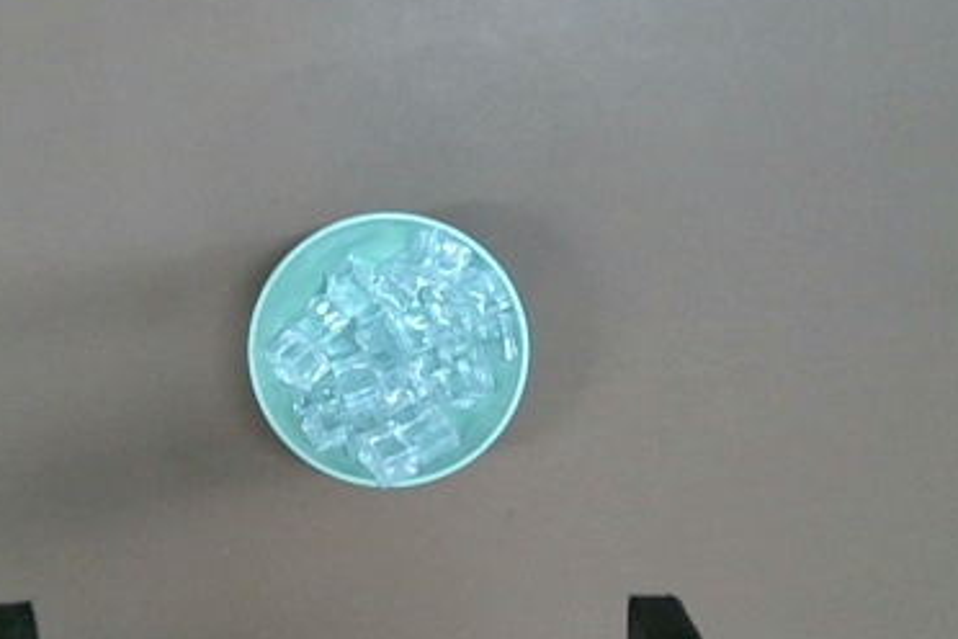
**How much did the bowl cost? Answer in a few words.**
Can't tell from the photo.

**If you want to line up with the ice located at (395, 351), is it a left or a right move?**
Right

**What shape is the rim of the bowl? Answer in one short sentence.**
The rim of the bowl is round.

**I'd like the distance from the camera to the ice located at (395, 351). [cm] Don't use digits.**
Forty-eight centimetres

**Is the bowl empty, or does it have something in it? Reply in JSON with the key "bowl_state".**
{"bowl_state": "has something in it"}

